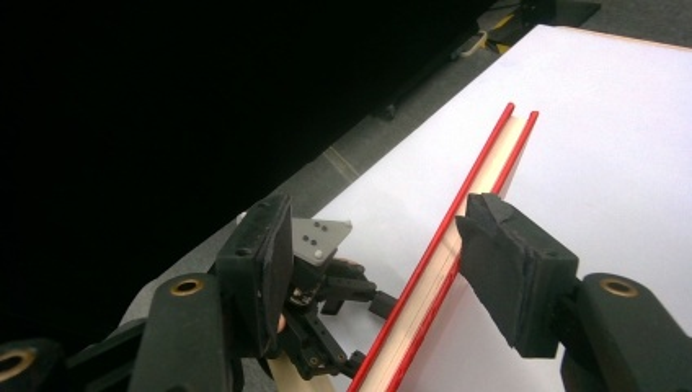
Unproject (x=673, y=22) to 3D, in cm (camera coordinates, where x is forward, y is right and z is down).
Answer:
(115.6, 107.0, -56.9)

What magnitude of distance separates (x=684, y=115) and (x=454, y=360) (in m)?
0.316

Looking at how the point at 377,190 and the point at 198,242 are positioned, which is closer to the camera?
the point at 377,190

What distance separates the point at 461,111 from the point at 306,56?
78.6 cm

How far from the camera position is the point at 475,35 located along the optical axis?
1520mm

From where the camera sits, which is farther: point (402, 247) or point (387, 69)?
point (387, 69)

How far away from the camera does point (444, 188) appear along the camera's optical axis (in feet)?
1.357

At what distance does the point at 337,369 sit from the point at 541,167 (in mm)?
286

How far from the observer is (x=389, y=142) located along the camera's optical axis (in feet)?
4.645

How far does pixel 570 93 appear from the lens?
406 mm

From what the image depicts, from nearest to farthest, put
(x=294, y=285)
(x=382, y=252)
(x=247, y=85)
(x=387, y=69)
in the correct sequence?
(x=294, y=285) → (x=382, y=252) → (x=247, y=85) → (x=387, y=69)

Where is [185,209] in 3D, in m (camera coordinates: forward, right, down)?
(1.247, -0.564, 0.048)

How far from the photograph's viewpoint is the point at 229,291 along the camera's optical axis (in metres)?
0.069

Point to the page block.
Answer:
(456, 237)

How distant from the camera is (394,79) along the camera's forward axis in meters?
1.391

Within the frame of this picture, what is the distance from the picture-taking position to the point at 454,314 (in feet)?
1.074

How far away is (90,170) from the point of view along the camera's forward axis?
3.276ft

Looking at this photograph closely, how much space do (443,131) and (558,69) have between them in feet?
0.512
